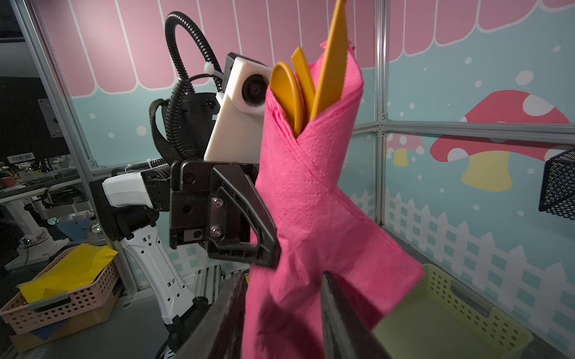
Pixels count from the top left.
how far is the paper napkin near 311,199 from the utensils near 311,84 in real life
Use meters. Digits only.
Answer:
0.044
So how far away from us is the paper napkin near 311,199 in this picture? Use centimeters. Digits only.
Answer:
8.1
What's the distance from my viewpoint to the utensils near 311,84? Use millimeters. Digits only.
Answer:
82
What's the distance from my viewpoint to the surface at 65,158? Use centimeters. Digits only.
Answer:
69.1
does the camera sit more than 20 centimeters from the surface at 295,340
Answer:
no
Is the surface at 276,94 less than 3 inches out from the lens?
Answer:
no
